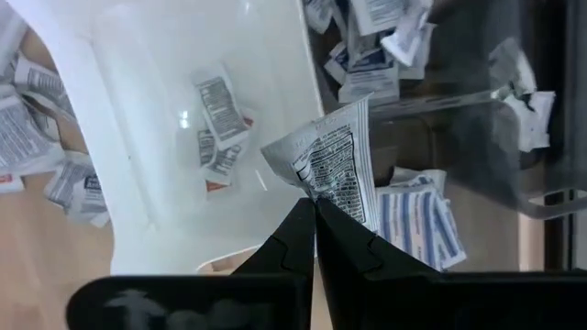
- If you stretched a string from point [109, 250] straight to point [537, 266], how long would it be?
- 444 mm
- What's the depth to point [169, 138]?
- 228 mm
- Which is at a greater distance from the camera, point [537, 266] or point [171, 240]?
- point [537, 266]
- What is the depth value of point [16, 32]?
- 196 mm
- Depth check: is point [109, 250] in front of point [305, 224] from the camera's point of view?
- no
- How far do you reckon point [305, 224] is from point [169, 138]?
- 178 mm
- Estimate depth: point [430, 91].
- 259 mm
